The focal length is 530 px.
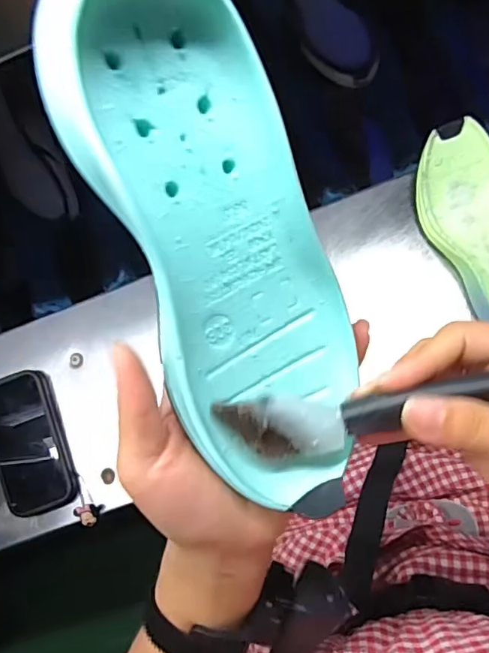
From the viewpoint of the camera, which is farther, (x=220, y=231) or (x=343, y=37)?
(x=343, y=37)

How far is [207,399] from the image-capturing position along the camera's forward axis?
22.3 centimetres

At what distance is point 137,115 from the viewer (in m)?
0.199

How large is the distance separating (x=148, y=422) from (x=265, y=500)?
0.200 ft

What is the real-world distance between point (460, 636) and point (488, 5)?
0.707 metres

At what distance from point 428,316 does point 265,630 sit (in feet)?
1.345

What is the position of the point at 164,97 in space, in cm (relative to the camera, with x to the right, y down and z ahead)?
(-2.6, -7.7, 20.2)

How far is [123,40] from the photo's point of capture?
7.64 inches

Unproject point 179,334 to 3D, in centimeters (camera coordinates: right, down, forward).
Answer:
(-2.4, 0.4, 20.7)

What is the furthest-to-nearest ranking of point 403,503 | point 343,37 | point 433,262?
1. point 343,37
2. point 433,262
3. point 403,503

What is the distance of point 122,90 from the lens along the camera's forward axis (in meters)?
0.196

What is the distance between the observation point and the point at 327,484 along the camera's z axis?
23.4 cm

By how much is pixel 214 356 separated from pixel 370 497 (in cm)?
29.8

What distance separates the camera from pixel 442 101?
684mm

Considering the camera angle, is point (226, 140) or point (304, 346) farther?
point (304, 346)

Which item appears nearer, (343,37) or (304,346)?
(304,346)

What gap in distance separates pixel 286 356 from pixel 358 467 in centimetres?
33.0

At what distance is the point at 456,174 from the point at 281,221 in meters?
0.400

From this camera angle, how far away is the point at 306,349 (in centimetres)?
23.9

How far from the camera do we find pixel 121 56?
19.5 centimetres

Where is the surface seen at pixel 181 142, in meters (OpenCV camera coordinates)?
(-0.021, -0.064, 0.206)

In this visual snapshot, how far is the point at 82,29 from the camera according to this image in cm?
17.7

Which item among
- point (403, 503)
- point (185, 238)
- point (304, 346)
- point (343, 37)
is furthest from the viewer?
point (343, 37)
